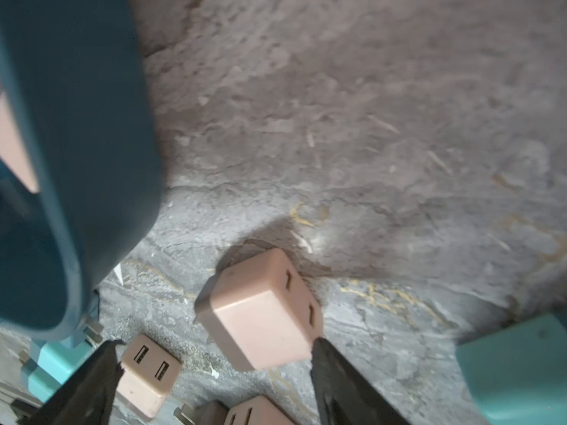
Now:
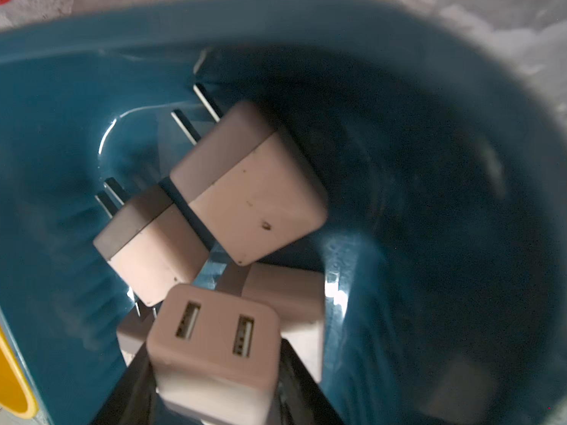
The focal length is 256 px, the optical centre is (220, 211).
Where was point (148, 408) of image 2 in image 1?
on the gripper
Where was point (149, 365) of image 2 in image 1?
on the gripper
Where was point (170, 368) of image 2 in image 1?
moved
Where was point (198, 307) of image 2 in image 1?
moved
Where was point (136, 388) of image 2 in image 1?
on the gripper
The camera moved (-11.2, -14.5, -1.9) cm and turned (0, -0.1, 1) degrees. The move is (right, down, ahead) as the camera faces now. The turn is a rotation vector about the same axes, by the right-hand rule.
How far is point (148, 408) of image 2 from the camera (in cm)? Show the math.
Match in image 1: it moves with the camera, so can't triangulate
Depth: about 8.3 cm
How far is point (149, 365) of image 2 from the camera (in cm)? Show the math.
Match in image 1: it moves with the camera, so can't triangulate
Depth: about 8.2 cm
